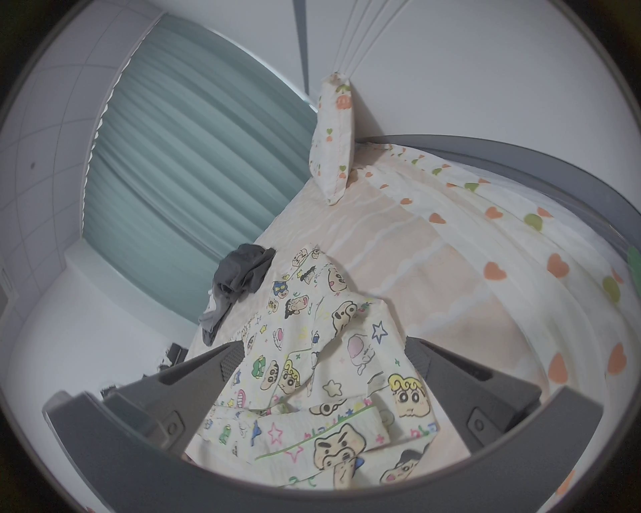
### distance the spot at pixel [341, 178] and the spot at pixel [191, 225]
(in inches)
67.6

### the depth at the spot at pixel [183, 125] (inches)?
40.7

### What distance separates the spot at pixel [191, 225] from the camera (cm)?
152.2

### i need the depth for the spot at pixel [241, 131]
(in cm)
117.2

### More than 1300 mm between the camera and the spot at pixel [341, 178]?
No.

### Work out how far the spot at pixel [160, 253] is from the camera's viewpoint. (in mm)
1626

